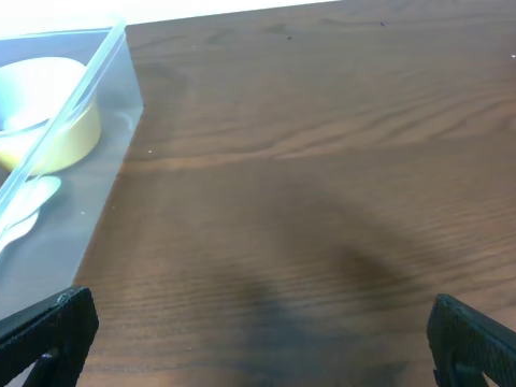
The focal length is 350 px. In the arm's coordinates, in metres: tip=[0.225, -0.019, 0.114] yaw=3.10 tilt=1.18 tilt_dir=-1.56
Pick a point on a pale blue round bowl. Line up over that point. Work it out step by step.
Pale blue round bowl: at (22, 105)
Where the gripper would land: below the picture
Gap right in the picture ≈ -0.249 m
Gap up in the picture ≈ 0.260 m
Picture right, in the arm's axes = (cos(yaw), sin(yaw)) = (cos(3.10), sin(3.10)) = (-0.999, 0.042)
Picture up, in the arm's axes = (-sin(yaw), cos(yaw)) = (-0.042, -0.999)
Move = gap right × picture right + gap up × picture up = -0.249 × (-0.999, 0.042) + 0.260 × (-0.042, -0.999) = (0.238, -0.270) m
Target = tip + move = (0.225, -0.019) + (0.238, -0.270) = (0.463, -0.289) m
Length of the move = √(0.238² + (-0.270)²) = 0.360 m
Lined up already (within 0.02 m)? 0.360 ≥ 0.02, so no
